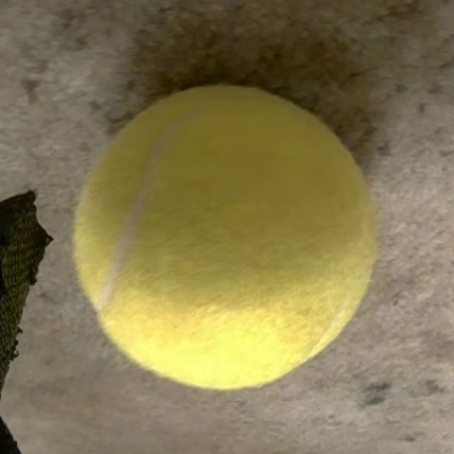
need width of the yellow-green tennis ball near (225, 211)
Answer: 2.4 inches
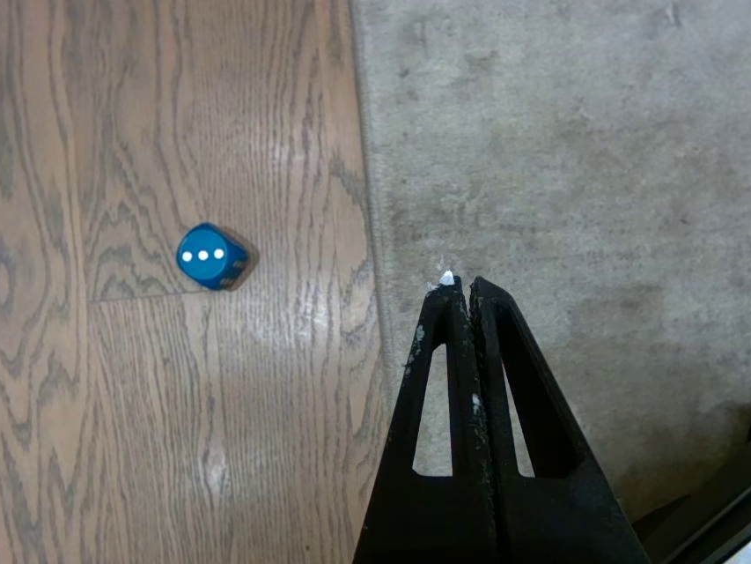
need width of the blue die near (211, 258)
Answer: 2.3 inches
